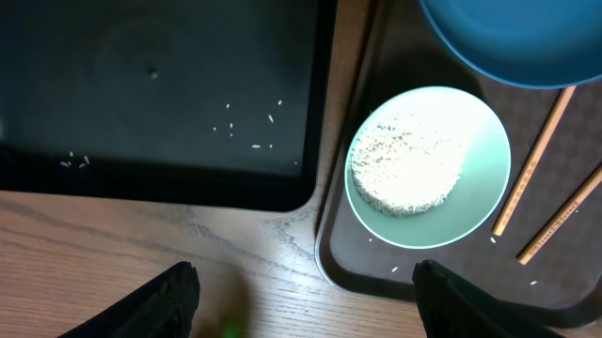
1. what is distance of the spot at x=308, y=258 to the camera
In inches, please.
Depth: 11.3 in.
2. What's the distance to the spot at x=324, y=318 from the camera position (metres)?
I'd say 0.304 m.
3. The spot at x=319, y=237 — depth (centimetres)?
The camera is 26.9 cm from the spot at x=319, y=237.
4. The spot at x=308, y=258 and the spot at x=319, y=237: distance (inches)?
It's about 1.2 in.
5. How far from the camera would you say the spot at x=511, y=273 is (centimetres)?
Depth: 29.2 cm.
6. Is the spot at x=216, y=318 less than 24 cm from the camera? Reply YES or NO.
NO.
